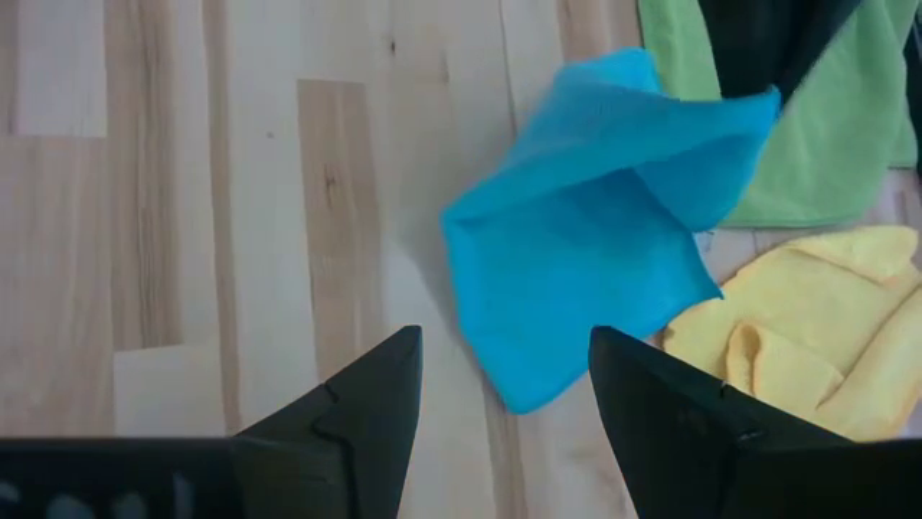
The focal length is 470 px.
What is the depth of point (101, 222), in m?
0.21
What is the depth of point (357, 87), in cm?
26.7
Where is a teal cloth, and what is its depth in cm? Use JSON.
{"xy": [597, 192], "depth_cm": 30.7}
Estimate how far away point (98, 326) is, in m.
0.21
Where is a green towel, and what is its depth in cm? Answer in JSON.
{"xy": [843, 137], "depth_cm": 41.0}
